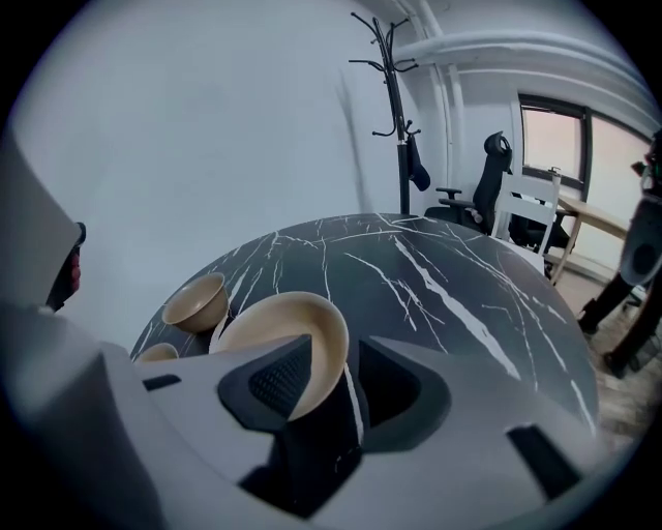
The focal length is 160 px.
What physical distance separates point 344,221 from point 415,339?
42.9cm

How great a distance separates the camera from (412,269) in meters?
0.233

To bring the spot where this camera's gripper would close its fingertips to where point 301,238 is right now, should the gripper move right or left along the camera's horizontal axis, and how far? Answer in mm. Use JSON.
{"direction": "left", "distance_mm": 86}

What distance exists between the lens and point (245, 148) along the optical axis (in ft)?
1.628

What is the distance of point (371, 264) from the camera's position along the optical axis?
0.870 feet

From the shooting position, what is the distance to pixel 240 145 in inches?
18.85

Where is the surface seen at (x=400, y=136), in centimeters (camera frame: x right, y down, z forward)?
(32.2, -60.6, 59.2)

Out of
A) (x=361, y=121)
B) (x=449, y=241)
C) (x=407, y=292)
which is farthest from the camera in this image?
(x=361, y=121)

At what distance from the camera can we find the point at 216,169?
0.455 m

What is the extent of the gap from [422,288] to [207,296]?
354mm

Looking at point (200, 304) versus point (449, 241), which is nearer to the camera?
point (200, 304)

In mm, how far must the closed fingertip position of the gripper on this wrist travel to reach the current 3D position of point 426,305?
135

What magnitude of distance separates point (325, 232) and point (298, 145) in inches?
20.81

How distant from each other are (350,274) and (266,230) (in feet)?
1.819

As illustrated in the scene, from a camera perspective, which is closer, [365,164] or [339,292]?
[339,292]

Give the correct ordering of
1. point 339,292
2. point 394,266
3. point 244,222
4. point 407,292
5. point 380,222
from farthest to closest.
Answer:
1. point 244,222
2. point 380,222
3. point 394,266
4. point 339,292
5. point 407,292

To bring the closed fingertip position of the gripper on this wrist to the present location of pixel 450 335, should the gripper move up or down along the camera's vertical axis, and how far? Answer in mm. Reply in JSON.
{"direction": "down", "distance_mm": 23}

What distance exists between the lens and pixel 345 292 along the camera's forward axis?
21.7 cm

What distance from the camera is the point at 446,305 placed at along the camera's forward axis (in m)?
0.161

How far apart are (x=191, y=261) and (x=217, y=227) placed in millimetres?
171

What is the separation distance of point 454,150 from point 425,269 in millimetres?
1782

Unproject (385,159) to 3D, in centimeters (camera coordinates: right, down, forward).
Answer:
(40.1, -79.7, 105.3)

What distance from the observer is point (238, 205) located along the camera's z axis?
21.78 inches

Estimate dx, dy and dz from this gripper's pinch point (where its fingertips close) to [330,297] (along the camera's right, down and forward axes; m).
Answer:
(0.002, -0.003, 0.108)

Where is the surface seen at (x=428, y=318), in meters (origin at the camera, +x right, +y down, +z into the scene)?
(0.107, 0.064, 0.154)

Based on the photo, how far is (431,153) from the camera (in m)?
1.425

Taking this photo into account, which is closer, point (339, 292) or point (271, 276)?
point (339, 292)
